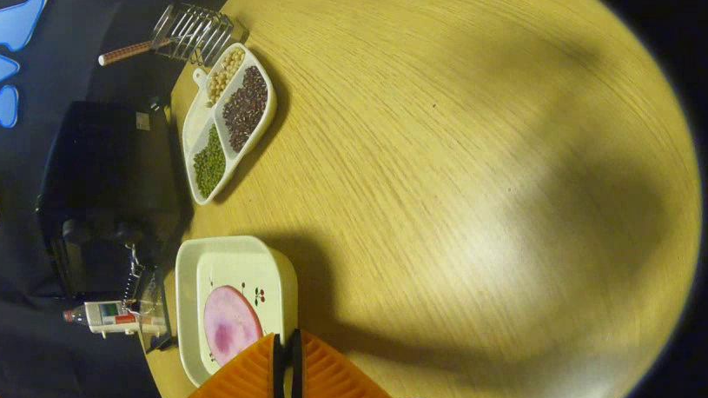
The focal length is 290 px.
Prompt: The spot at pixel (111, 69) vs the white square plate near (225, 263): is the first one nearer the camera?
Response: No

Prompt: How much distance separates the camera from the spot at pixel (254, 46)?
Response: 0.232m

Prompt: Along the camera's viewing axis, how much farther is the spot at pixel (379, 27) than the spot at pixel (491, 217)?
Response: 0.037m

Prompt: Find the distance between the spot at pixel (414, 75) and the camera.
Response: 0.132m

Prompt: distance from the spot at pixel (215, 294) to the spot at pixel (379, 27)?
Response: 0.251m

